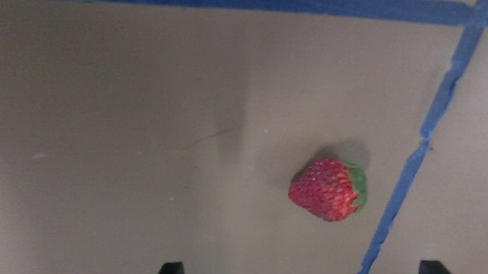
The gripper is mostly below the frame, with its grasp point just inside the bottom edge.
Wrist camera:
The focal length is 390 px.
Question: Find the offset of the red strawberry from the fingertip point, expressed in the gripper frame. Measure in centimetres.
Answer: 1.6 cm to the right, 2.7 cm up and 3.0 cm forward, gripper frame.

